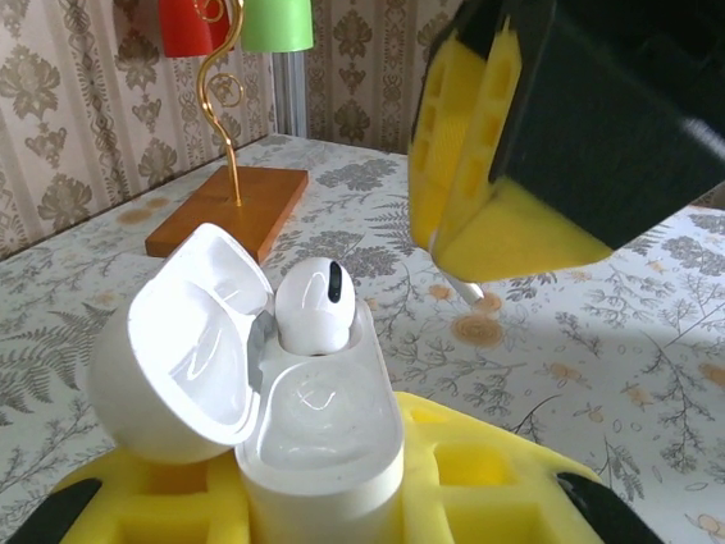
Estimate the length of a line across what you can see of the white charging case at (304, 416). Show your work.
Real size ≈ 3.8 cm
Edge pixels: (132, 298), (400, 482)
Size in pixels = √((400 − 132)² + (482 − 298)²) = 325 px
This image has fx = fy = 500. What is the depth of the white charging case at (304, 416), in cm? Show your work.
Distance = focal length × real size / size in pixels = 500 × 3.8 / 325 = 5.8 cm
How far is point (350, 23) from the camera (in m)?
0.767
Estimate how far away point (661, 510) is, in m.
0.263
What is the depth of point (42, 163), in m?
0.540
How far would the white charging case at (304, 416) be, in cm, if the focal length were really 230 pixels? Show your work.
Distance = focal length × real size / size in pixels = 230 × 3.8 / 325 = 2.7 cm
